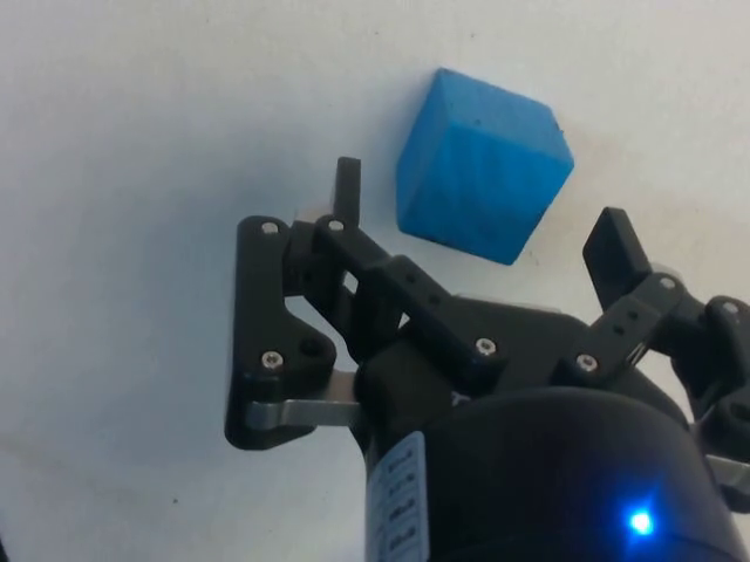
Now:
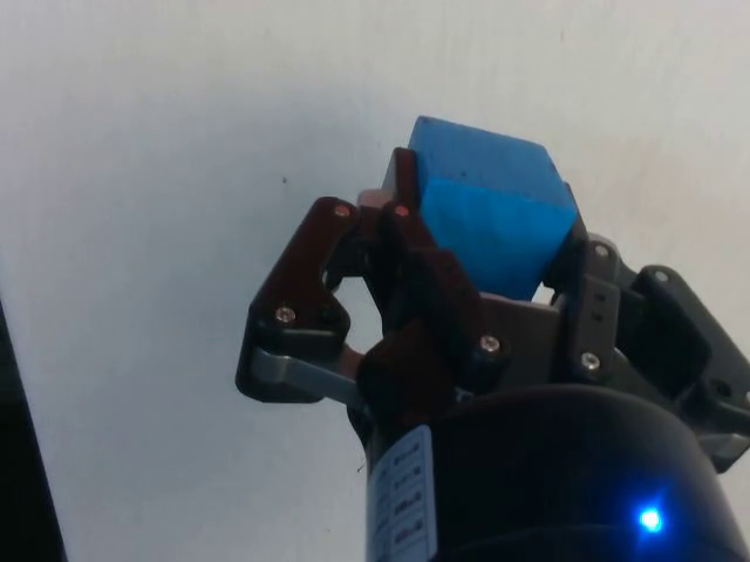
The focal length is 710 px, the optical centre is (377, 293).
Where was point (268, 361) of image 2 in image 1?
moved
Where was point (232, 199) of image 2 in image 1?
out of view
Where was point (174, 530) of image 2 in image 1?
[116, 362]
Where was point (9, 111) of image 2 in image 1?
out of view
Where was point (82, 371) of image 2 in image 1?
out of view
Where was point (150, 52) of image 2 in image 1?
out of view
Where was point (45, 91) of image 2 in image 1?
out of view
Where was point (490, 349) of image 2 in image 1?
moved
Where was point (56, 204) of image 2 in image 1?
out of view
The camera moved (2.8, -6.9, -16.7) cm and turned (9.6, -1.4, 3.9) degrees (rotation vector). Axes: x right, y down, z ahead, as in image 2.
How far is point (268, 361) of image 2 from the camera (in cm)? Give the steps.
Match in image 1: it moved, so can't triangulate
Depth by eye: about 15.3 cm
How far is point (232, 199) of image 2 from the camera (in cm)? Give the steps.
Match in image 1: out of view, so can't triangulate
Depth by eye: about 40.7 cm
